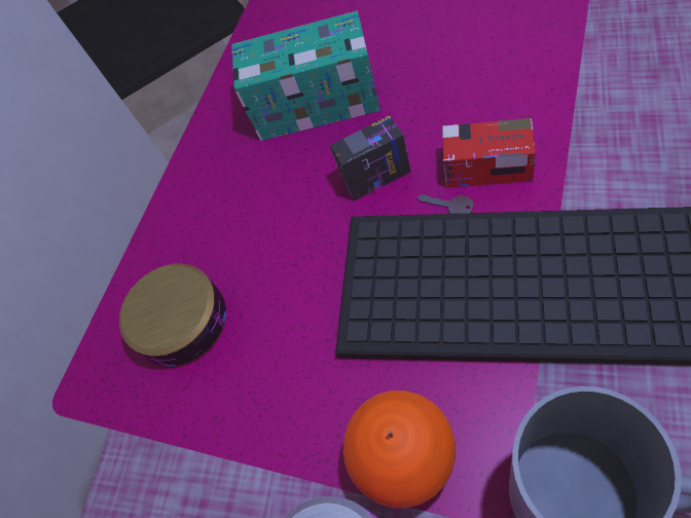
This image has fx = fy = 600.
Find the distance between the key at [452, 205] and the camera. [inches] Roughly is fine. Write numbers in words.
Answer: twenty-one inches
How do the mug at [602, 461] and the box at [488, 152] compare, which is closer to the camera?
Answer: the mug
Straight-line distance, the spot at [517, 354] to the box at [488, 152]? [inches] Roughly is fine. Write numbers in words.
Answer: seven inches
